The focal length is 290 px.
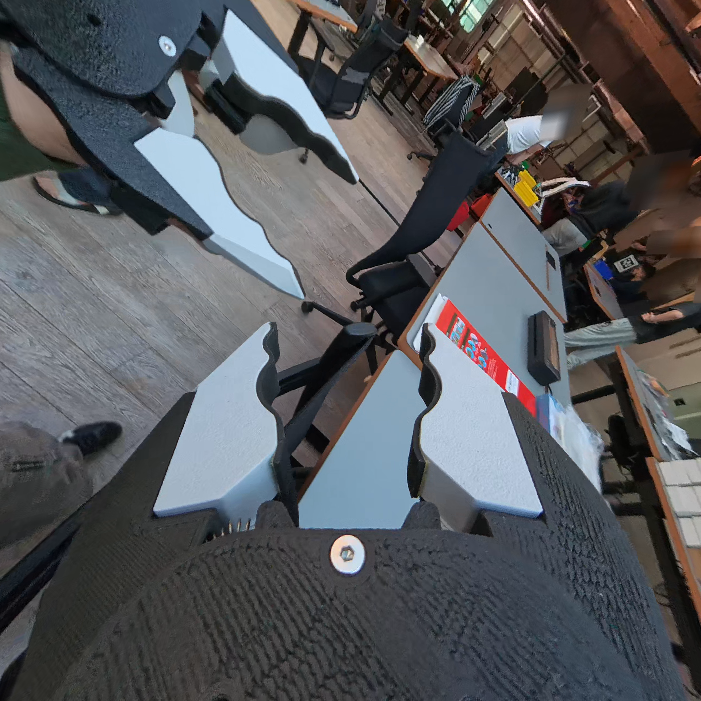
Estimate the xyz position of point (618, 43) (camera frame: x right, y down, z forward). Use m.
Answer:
(4.385, -5.024, 4.815)

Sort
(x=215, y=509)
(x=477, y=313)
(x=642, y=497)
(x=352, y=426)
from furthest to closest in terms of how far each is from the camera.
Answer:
(x=642, y=497) → (x=477, y=313) → (x=352, y=426) → (x=215, y=509)

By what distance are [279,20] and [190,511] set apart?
5.351 meters

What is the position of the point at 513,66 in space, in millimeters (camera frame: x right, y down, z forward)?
(2758, -4813, 4987)

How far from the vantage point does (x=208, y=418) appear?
8.2 centimetres

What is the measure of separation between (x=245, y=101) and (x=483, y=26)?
738.8cm

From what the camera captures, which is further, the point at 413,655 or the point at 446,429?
the point at 446,429

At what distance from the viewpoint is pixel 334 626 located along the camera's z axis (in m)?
0.042

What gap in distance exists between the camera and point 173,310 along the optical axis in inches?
49.32

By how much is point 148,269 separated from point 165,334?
32.0cm

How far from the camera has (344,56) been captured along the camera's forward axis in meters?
4.439

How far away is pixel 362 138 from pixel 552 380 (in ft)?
11.447

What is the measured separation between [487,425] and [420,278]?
38.05 inches

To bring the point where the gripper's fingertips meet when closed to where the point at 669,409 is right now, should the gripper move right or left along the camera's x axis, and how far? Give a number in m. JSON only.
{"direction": "right", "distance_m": 2.716}

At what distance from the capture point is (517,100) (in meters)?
4.712

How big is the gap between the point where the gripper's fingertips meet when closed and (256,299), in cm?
147.7

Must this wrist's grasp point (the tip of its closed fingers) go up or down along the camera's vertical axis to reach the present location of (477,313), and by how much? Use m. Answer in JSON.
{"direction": "up", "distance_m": 0.117}

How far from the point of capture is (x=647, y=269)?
4682mm

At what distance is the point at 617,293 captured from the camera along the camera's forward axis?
4621 millimetres

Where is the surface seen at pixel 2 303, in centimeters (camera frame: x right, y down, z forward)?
(-112.0, -15.1, 94.7)

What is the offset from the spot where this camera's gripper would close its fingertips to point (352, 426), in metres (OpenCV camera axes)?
(0.003, 0.155, 0.391)

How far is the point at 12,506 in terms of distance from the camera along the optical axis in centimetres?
52.8

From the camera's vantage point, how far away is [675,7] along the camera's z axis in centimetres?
449.0

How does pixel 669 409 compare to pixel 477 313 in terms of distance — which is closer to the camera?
pixel 477 313

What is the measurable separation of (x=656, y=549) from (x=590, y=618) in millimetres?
2423

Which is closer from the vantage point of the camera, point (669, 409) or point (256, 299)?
point (256, 299)

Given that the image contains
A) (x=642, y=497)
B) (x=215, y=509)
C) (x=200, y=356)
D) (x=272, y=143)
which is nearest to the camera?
(x=215, y=509)
